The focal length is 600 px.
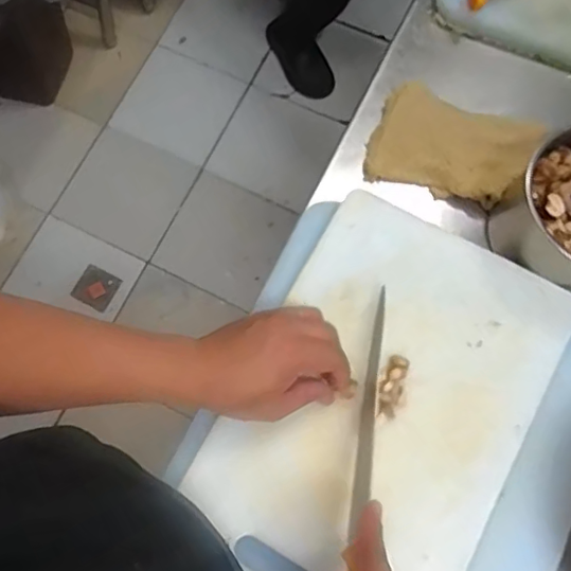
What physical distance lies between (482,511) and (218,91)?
1421 millimetres

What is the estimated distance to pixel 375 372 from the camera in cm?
58.9

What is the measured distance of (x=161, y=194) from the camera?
5.618ft

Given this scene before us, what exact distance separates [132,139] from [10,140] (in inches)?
13.24

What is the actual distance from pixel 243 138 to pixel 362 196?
120.0 centimetres

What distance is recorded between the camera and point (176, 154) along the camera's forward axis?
1.708m

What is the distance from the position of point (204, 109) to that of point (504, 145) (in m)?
1.155

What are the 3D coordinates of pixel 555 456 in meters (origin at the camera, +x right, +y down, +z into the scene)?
(0.245, 0.161, 0.617)

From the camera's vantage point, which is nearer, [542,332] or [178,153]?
[542,332]

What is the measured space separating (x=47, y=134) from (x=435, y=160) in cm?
122.8

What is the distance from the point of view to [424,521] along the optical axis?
1.857ft

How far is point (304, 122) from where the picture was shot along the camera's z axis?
175.8cm

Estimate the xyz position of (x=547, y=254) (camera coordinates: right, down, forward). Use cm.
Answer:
(25.1, -2.9, 65.3)

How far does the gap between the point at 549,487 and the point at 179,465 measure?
344 millimetres

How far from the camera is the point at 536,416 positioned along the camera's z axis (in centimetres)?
62.4

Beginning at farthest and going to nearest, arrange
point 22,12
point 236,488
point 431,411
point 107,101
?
point 107,101 → point 22,12 → point 431,411 → point 236,488

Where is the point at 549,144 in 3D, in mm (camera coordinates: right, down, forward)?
(242, -133, 626)

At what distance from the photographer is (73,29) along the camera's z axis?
1.681 meters

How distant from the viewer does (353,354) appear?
0.598 metres

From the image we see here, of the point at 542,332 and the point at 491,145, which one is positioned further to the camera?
the point at 491,145

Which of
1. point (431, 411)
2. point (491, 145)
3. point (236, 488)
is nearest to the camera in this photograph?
point (236, 488)

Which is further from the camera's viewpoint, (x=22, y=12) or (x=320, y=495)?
(x=22, y=12)

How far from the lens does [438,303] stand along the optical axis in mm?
623
